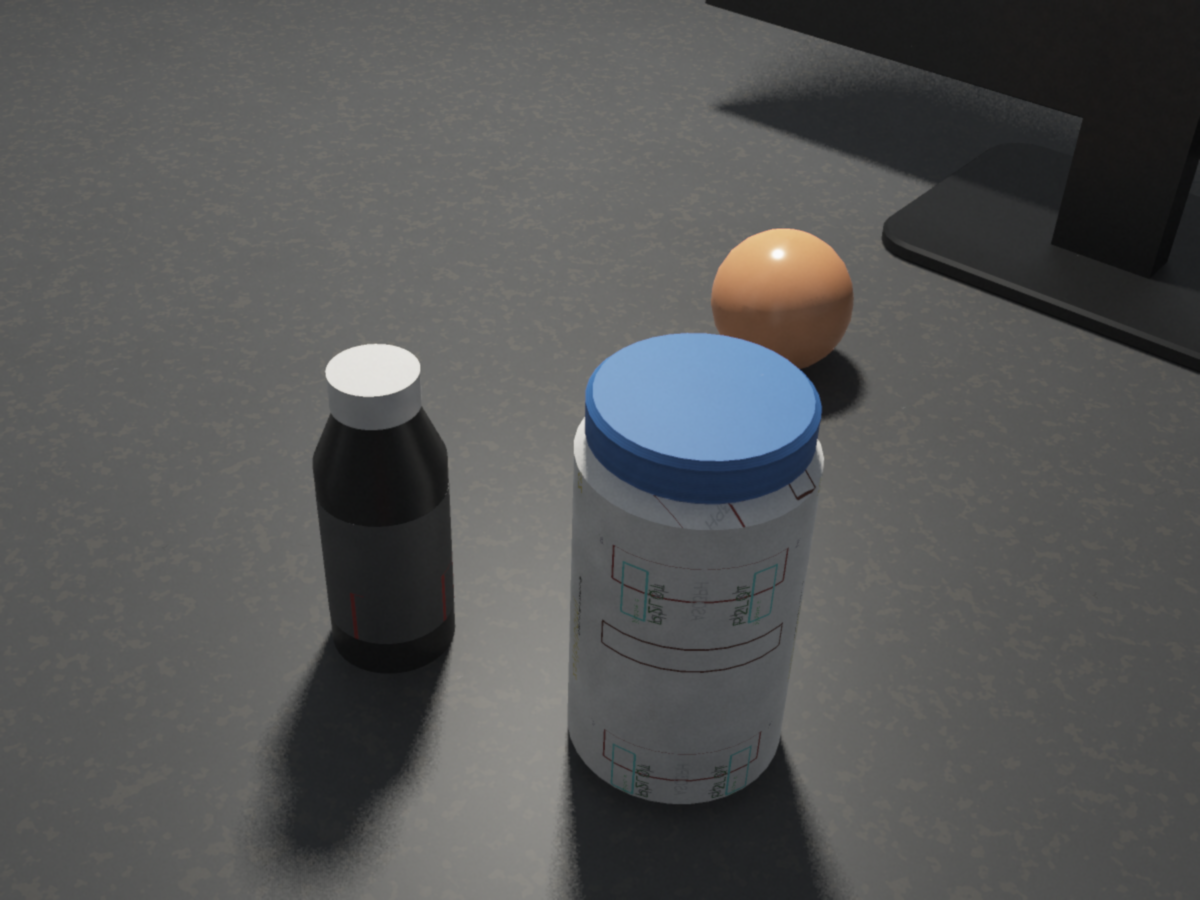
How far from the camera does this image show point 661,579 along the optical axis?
0.391 meters

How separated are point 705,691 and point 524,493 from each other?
18.5cm

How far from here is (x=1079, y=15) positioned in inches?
27.93

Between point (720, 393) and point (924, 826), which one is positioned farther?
point (924, 826)

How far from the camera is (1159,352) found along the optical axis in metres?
0.677

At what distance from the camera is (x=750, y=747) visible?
44.2cm

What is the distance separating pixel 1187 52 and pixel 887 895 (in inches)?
17.34

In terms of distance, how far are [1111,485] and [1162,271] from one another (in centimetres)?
18.6

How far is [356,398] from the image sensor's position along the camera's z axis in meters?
0.434

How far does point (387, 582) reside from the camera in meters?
0.470

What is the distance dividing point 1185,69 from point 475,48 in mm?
491

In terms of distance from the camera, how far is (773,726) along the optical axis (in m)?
0.448

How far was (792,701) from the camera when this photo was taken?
1.615 feet

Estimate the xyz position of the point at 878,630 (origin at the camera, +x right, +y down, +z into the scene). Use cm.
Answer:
(10.5, 6.8, 52.2)

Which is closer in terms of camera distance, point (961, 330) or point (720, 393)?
point (720, 393)

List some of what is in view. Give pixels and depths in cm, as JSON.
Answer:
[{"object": "jar", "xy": [689, 562], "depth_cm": 38.5}, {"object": "ball", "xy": [784, 295], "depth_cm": 61.5}]

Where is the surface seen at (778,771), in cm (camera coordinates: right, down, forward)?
(6.0, 10.8, 46.7)

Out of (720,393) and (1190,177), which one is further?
(1190,177)
